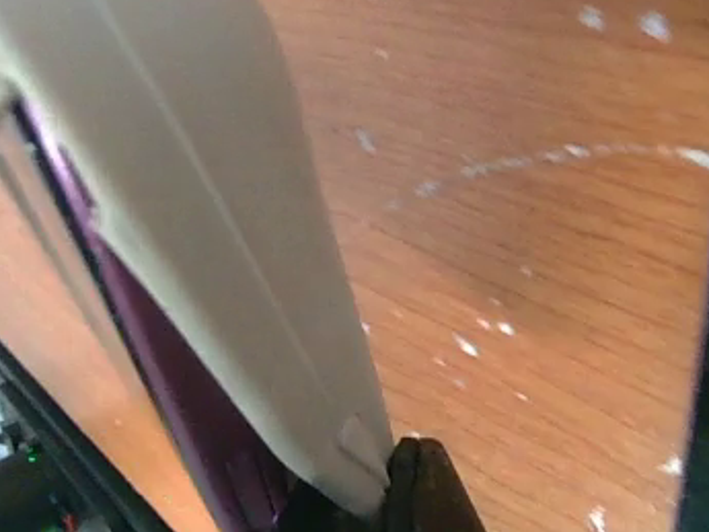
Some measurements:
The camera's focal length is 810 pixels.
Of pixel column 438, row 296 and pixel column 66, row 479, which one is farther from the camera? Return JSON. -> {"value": "pixel column 66, row 479"}
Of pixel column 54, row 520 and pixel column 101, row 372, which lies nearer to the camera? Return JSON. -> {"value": "pixel column 101, row 372"}
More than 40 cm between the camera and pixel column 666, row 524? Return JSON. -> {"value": false}
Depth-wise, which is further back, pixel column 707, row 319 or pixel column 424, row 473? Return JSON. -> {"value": "pixel column 707, row 319"}
